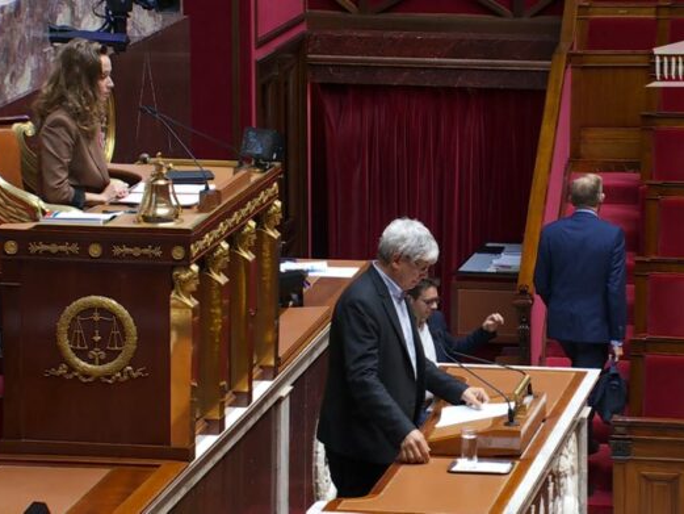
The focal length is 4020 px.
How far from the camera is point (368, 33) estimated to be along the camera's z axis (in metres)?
24.6

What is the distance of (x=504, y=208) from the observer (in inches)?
992

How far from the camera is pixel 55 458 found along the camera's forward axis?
34.4 feet

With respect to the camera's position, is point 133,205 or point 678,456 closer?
point 133,205

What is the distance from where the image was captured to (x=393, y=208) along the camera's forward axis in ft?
83.5

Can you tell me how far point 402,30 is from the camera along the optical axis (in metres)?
24.8

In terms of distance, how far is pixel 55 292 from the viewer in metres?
10.3

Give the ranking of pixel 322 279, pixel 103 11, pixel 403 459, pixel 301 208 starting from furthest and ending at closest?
pixel 301 208, pixel 103 11, pixel 322 279, pixel 403 459

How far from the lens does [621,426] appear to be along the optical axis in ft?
50.8

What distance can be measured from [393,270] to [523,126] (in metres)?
14.8

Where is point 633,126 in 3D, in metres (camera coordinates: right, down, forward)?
(1.51, -0.68, 20.90)

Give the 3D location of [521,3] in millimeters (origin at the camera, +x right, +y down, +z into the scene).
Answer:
(1091, -1538, 24418)

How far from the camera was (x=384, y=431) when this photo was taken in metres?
9.93

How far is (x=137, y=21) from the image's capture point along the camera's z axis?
775 inches

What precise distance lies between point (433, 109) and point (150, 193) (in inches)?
576

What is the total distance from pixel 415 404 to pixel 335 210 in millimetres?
14909

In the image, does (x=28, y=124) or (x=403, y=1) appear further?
(x=403, y=1)

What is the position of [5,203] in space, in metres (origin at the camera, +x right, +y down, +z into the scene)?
(-0.93, -0.15, 11.13)

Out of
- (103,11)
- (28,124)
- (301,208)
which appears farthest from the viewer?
(301,208)

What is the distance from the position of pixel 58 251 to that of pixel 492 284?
1094cm

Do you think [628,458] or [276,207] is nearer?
[276,207]

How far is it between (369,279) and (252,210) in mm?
1793

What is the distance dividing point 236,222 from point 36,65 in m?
4.71
